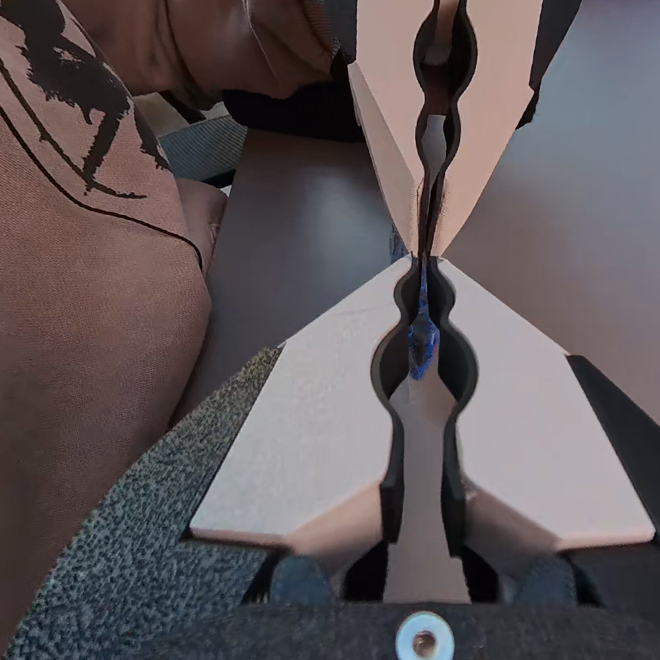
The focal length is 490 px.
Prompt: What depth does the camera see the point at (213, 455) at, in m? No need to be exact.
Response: 0.08

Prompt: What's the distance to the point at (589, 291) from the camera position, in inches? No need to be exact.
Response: 8

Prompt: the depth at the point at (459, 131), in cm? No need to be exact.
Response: 14

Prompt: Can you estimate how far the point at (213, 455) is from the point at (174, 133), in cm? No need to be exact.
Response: 53

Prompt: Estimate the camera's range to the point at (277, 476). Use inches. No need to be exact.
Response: 3

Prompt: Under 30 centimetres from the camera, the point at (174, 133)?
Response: No

